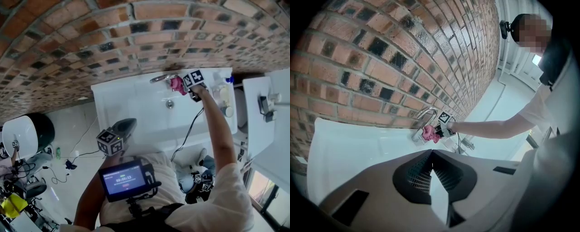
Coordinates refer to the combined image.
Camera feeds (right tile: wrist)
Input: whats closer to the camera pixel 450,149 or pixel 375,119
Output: pixel 375,119
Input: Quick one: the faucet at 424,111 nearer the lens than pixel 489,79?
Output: yes
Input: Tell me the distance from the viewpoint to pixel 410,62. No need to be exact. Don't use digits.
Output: twenty centimetres
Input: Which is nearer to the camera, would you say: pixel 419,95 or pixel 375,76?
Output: pixel 375,76
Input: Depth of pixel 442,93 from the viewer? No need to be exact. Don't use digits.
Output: forty-two centimetres
